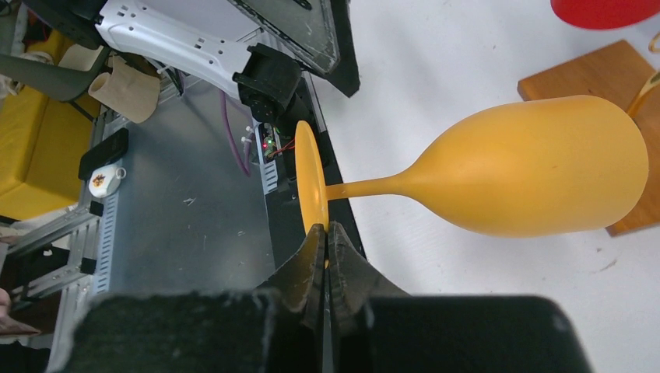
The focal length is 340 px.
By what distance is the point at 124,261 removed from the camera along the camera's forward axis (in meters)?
0.608

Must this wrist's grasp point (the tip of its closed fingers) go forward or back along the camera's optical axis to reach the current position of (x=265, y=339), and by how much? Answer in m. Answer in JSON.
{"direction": "back", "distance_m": 0.117}

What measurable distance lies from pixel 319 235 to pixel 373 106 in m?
0.429

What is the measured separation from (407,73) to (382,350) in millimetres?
543

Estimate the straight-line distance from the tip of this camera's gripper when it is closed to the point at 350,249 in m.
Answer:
0.040

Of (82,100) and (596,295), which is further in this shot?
(82,100)

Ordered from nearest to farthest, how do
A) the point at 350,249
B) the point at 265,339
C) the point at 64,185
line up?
the point at 265,339 → the point at 350,249 → the point at 64,185

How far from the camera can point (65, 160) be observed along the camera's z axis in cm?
208.6

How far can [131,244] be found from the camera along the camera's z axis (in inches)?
24.35

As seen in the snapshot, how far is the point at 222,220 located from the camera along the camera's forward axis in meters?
0.551

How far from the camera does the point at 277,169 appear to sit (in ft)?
1.796

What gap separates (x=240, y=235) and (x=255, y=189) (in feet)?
0.256

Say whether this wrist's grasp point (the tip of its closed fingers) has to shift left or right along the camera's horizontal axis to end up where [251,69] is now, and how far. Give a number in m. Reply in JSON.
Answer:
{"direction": "left", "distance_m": 0.105}

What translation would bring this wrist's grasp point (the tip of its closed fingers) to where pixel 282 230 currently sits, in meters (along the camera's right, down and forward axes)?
(-0.069, 0.043, 0.347)

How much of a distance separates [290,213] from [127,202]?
39.0 centimetres

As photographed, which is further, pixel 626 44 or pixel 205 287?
pixel 205 287

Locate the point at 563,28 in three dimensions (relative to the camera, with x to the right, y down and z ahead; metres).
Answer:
(0.314, -0.217, 0.447)

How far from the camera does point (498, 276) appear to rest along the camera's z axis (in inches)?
14.29

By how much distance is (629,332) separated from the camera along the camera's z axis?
304 millimetres

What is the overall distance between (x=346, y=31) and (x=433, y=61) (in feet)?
0.913

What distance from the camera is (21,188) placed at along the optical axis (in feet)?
6.155

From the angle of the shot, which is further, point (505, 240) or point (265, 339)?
point (505, 240)

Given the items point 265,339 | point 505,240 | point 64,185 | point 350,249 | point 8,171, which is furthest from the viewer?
point 64,185

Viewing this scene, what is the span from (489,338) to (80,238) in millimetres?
855

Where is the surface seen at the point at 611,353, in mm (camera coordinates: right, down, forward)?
(255, 150, 303)

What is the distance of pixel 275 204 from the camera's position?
521 mm

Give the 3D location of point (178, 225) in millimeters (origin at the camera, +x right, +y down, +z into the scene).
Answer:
(-267, 64, 589)
